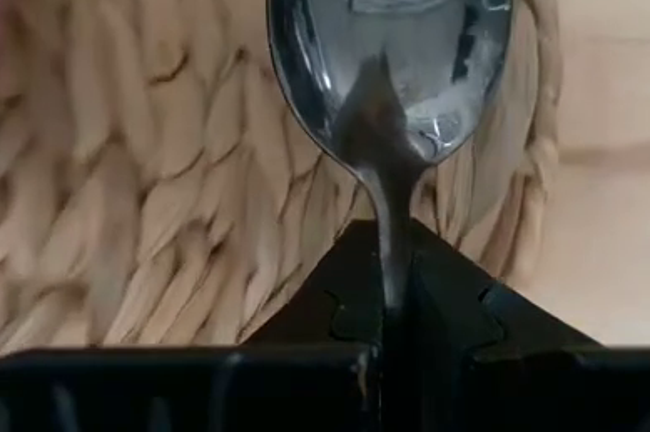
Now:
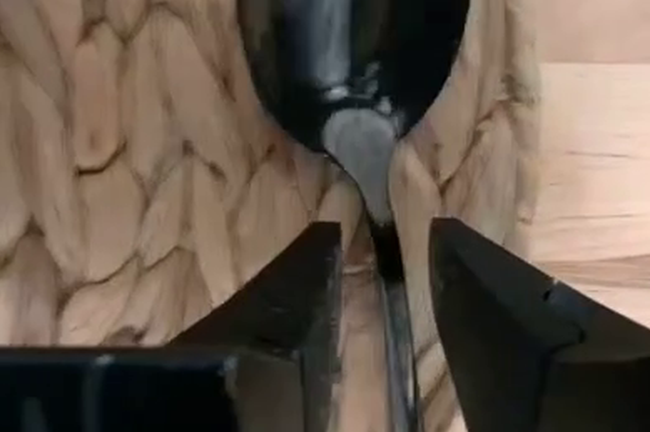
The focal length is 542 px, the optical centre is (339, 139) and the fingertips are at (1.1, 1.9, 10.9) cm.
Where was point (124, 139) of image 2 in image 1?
[188, 50]
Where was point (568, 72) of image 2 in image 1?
out of view
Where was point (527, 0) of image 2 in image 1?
out of view
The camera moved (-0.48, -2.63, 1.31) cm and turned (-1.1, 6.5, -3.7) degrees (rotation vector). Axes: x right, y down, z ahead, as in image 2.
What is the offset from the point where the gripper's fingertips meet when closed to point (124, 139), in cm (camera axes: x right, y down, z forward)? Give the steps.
Same point in image 1: (188, 50)
Lens distortion: small
With the camera's turn undone = (188, 50) rotated by (1.1, -6.5, 3.7) degrees = (125, 24)
Disparity in y = 24 − 139 = -115 px
Pixels from centre = 24 − 139 = -115 px
Depth = (focal length × move down − pixels from centre × move ahead) / disparity = (542 × (-2.63) − (-115) × 1.31) / (-115) = (-1425.46 − (-150.65)) / (-115) = -1274.81 / (-115) = 11.1 cm
Right of the camera = (x − centre x) × depth / focal length = (124 − 339) × 11.1 / 542 = -4.4 cm
Down from the camera = (y − centre y) × depth / focal length = (139 − 139) × 11.1 / 542 = 0.0 cm
Offset = (right, down, depth) − fingertips = (-4.4, 0.0, 11.1) − (1.1, 1.9, 10.9) = (-5.5, -1.9, 0.2) cm
Between the fingers? no
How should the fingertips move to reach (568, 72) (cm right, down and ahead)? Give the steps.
Same point in image 1: out of view, so can't triangulate
Estimated depth ≈ 12.1 cm
Right of the camera = (x − centre x) × depth / focal length = (568 − 339) × 12.1 / 542 = 5.1 cm
Down from the camera = (y − centre y) × depth / focal length = (72 − 139) × 12.1 / 542 = -1.5 cm
Offset = (right, down, depth) − fingertips = (5.1, -1.5, 12.1) − (1.1, 1.9, 10.9) = (4.0, -3.4, 1.2) cm
Between the fingers? no
